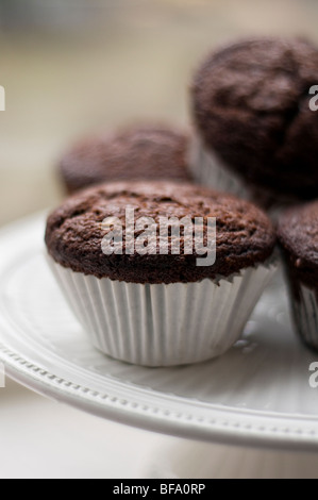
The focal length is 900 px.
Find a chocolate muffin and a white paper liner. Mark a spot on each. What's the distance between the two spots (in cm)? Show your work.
Chocolate muffin: at (159, 276), depth ≈ 29.1 cm
White paper liner: at (164, 315), depth ≈ 30.4 cm
Gap in the image plane ≈ 1.4 cm
Depth gap = 30.4 - 29.1 = 1.3 cm
Straight-line distance = √(gap in the image plane² + depth gap²) = √(1.4² + 1.3²) = 1.9 cm
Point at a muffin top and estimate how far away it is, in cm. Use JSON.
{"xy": [159, 259], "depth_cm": 28.9}
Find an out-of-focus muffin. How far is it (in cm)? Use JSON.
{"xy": [127, 157], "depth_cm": 39.4}
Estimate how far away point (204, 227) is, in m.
0.30
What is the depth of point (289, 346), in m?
0.33
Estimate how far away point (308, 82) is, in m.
0.35
